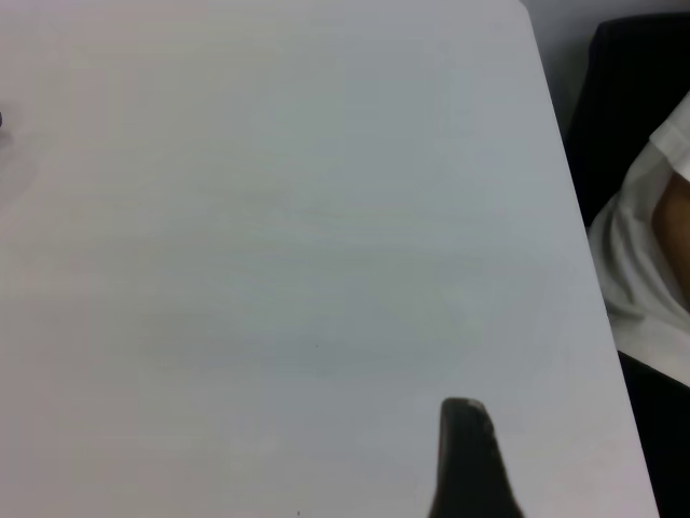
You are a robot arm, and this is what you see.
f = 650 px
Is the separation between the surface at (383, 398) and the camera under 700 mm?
yes
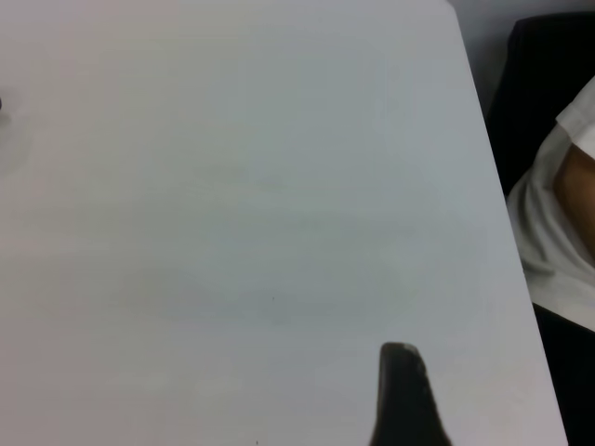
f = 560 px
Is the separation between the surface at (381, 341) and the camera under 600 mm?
yes
